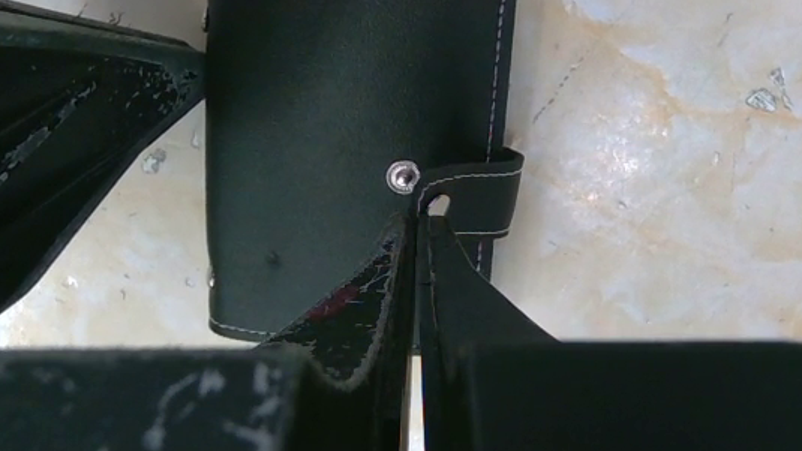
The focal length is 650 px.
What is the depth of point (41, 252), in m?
0.14
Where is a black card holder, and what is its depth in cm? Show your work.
Pixel: (360, 53)
Edges: (206, 147), (502, 147)
Size in pixels = 502 - 206 = 296 px
Physical size ~ 7.9 cm
Distance from the camera = focal length * physical size / size in pixels = 650 * 7.9 / 296 = 17.3 cm
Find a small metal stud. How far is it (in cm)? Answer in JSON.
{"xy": [403, 173], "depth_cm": 16.6}
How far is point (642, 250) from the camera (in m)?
0.19
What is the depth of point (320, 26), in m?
0.16
